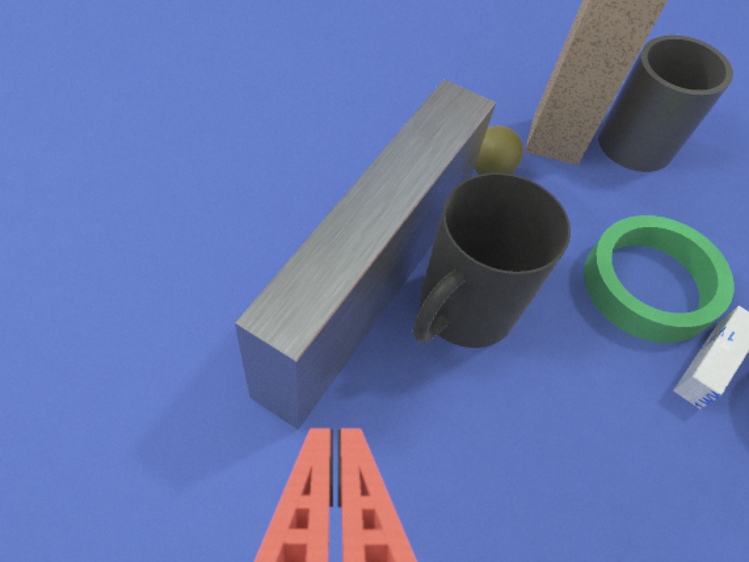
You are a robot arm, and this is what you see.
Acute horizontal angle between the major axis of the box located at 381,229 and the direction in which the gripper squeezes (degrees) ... 57
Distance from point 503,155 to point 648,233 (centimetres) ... 12.7
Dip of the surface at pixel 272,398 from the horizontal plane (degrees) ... 90
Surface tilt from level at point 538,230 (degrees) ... 89
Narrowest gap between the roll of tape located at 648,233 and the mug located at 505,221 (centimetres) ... 5.6
